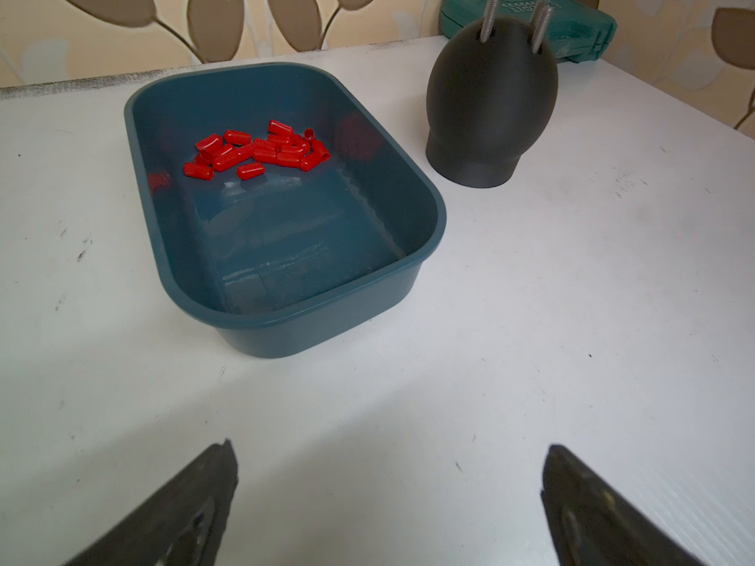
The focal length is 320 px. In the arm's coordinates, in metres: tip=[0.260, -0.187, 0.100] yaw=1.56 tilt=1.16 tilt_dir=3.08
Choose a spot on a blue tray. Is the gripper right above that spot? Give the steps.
Blue tray: at (287, 254)
Going straight down, the gripper lands at: (368, 502)
Gap right in the image: about -0.071 m
Gap up in the image: about 0.152 m
Image right, in the arm's axes = (cos(yaw), sin(yaw)) = (cos(1.56), sin(1.56)) = (0.011, 1.000)
Image up, in the arm's axes = (-sin(yaw), cos(yaw)) = (-1.000, 0.011)
Move = gap right * image right + gap up * image up = -0.071 * (0.011, 1.000) + 0.152 * (-1.000, 0.011) = (-0.153, -0.069) m
Target = tip + move = (0.260, -0.187) + (-0.153, -0.069) = (0.107, -0.256) m
Distance to move = sqrt((-0.153)^2 + (-0.069)^2) = 0.168 m
Lined up (within 0.02 m)? 0.168 >= 0.02, so no
